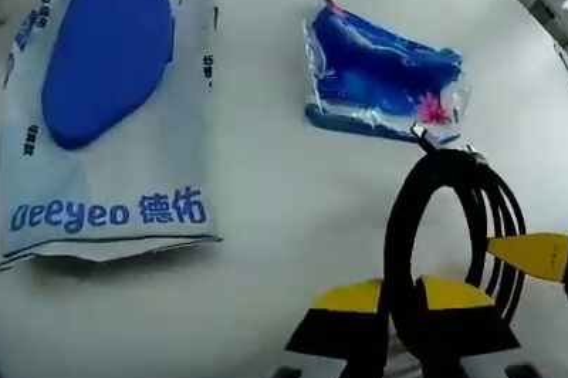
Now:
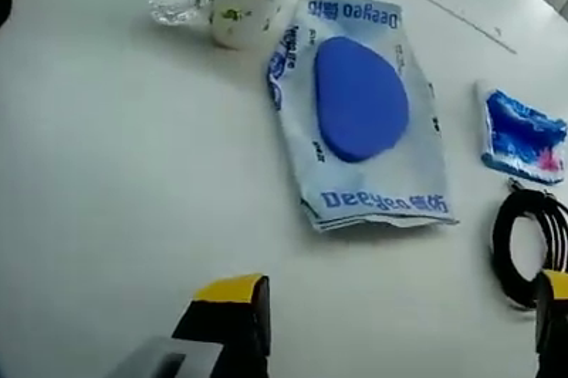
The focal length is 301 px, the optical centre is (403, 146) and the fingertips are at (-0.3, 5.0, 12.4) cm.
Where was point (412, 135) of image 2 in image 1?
[167, 91]
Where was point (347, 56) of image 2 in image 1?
out of view
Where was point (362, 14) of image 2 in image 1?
out of view
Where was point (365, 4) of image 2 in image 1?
out of view
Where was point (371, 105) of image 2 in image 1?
[111, 56]
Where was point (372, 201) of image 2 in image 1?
[64, 217]
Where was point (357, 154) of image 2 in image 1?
[72, 136]
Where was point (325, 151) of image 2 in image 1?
[41, 138]
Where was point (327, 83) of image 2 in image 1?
[66, 36]
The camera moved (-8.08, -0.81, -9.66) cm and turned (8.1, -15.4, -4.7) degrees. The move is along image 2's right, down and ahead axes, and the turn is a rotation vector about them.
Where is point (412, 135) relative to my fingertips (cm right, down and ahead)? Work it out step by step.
Same point in image 1: (167, 91)
Lens distortion: too large to triangulate
Depth by eye ~ 22.7 cm
Right of the camera = (x - centre x) * depth / focal length = (412 - 403) * 22.7 / 301 = 0.7 cm
Down from the camera = (y - centre y) * depth / focal length = (135 - 146) * 22.7 / 301 = -0.8 cm
From the fingertips = (right, down, depth) - fingertips = (0.7, -0.8, 22.7) - (-0.3, 5.0, 12.4) = (1.0, -5.8, 10.3) cm
Between the fingers? no
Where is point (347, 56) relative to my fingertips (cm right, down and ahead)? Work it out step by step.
Same point in image 1: out of view, so can't triangulate
Depth by eye ~ 22.8 cm
Right of the camera ~ -4.5 cm
Down from the camera ~ -7.1 cm
From the fingertips = (right, down, depth) - fingertips = (-4.5, -7.1, 22.8) - (-0.3, 5.0, 12.4) = (-4.2, -12.1, 10.4) cm
Between the fingers? no
